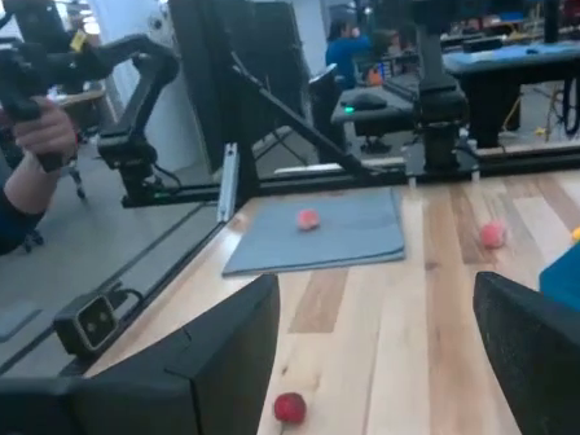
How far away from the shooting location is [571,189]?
0.575m

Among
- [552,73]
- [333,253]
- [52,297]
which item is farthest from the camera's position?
[52,297]

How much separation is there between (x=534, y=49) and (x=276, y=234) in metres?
0.906

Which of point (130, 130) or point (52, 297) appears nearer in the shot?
point (130, 130)

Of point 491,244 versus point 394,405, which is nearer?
point 394,405

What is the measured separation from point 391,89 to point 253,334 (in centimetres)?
133.4

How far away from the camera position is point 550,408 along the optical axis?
0.070 metres

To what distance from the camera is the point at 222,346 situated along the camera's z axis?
0.226 ft

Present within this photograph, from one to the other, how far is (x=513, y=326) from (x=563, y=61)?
3.774ft

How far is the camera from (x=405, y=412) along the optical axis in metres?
0.294

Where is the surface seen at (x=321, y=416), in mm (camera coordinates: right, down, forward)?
(24, 146, 307)

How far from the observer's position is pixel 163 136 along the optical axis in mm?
4152

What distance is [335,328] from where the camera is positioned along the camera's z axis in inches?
15.69

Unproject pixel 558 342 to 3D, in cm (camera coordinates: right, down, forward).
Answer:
(4.6, 2.2, 6.7)

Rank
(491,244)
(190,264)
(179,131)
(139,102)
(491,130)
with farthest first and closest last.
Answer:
(179,131), (491,130), (139,102), (190,264), (491,244)

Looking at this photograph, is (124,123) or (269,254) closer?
(269,254)

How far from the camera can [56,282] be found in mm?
2463

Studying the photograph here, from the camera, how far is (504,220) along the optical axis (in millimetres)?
529

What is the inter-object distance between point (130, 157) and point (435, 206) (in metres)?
0.590

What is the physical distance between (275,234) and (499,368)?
1.771 ft

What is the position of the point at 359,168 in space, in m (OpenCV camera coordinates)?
(0.126, -0.087, 0.746)

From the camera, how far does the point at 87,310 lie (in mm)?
422

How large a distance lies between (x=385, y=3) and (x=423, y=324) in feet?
1.174
